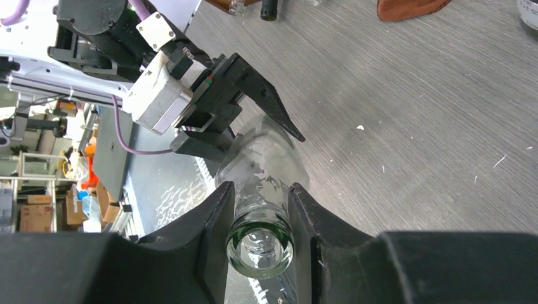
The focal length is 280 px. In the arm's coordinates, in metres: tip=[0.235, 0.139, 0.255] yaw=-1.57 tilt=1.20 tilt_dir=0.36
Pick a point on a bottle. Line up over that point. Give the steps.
Bottle: at (262, 166)
Where the gripper would land: (260, 188)
Offset right in the picture ≈ -0.014 m
Offset up in the picture ≈ 0.016 m
Picture right, in the arm's axes = (cos(yaw), sin(yaw)) = (cos(-1.57), sin(-1.57)) = (0.001, -1.000)
Picture up, in the arm's axes = (-sin(yaw), cos(yaw)) = (1.000, 0.001)
Move = offset right × picture right + offset up × picture up = -0.014 × (0.001, -1.000) + 0.016 × (1.000, 0.001) = (0.016, 0.014) m
Target = tip + move = (0.235, 0.139) + (0.016, 0.014) = (0.251, 0.153) m
Distance to move = √(0.016² + 0.014²) = 0.021 m
Lined up to begin with (within 0.02 m)? 0.021 ≥ 0.02, so no
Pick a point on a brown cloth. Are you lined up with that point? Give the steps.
Brown cloth: at (394, 12)
Where the gripper would land: (260, 188)
Offset right in the picture ≈ 0.020 m
Offset up in the picture ≈ 0.232 m
Picture right, in the arm's axes = (cos(yaw), sin(yaw)) = (cos(-1.57), sin(-1.57)) = (0.001, -1.000)
Picture up, in the arm's axes = (-sin(yaw), cos(yaw)) = (1.000, 0.001)
Move = offset right × picture right + offset up × picture up = 0.020 × (0.001, -1.000) + 0.232 × (1.000, 0.001) = (0.232, -0.020) m
Target = tip + move = (0.235, 0.139) + (0.232, -0.020) = (0.467, 0.119) m
Distance to move = √(0.232² + (-0.020)²) = 0.233 m
Lined up (within 0.02 m)? 0.233 ≥ 0.02, so no
